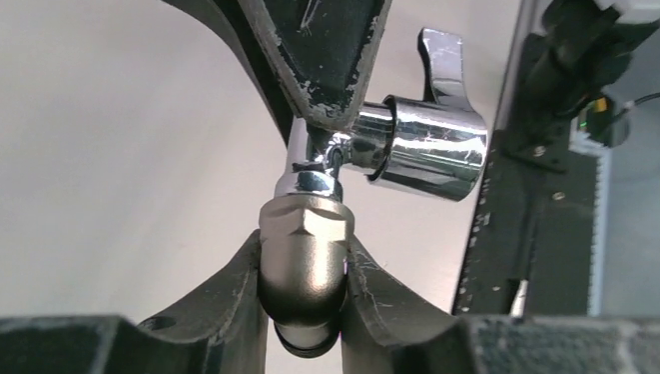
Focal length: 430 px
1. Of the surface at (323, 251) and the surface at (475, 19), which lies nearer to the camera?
The surface at (323, 251).
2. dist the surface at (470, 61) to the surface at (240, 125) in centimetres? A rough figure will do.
Roughly 30 cm in a straight line.
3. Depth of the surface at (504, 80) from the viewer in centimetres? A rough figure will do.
Around 54 cm.
